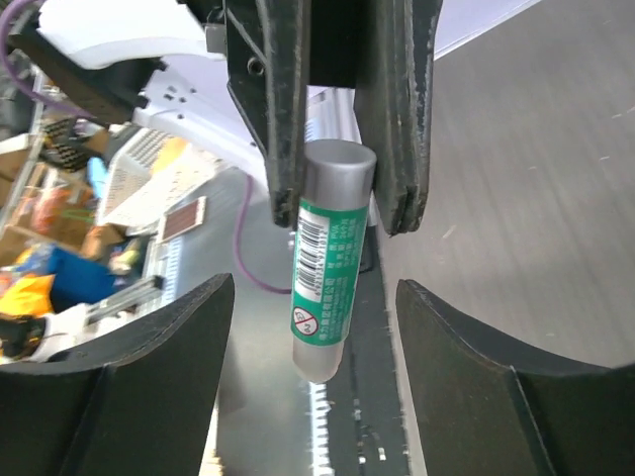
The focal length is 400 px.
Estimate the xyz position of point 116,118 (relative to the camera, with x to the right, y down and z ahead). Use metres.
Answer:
(-0.215, -0.128, 0.422)

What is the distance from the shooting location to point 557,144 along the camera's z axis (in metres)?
0.473

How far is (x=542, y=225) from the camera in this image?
0.445 meters

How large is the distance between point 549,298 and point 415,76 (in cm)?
40.6

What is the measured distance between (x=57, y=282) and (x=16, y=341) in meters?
1.551

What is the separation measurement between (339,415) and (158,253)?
608 mm

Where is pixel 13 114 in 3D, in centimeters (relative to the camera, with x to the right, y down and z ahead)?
(-47.7, -19.4, 61.9)

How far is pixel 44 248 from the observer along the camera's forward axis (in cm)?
231.4

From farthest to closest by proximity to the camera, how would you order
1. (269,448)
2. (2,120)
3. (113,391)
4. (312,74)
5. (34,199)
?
(34,199), (2,120), (269,448), (312,74), (113,391)

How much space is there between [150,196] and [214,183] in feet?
0.521

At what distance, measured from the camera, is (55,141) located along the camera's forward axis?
10.396 feet

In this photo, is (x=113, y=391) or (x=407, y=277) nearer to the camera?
(x=113, y=391)

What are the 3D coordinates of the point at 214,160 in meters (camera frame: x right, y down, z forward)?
(-0.228, -0.173, 0.882)

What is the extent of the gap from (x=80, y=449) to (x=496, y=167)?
0.536m

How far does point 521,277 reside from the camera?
0.437 metres

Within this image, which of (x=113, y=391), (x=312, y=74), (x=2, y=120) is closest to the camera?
(x=113, y=391)

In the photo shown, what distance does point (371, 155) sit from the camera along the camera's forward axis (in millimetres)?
97

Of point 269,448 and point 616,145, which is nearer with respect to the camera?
point 616,145

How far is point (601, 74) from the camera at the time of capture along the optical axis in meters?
0.475

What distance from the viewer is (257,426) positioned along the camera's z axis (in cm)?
56.0

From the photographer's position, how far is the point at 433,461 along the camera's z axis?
0.101 meters

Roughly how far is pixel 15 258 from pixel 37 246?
835 mm

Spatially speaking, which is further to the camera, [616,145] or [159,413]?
[616,145]
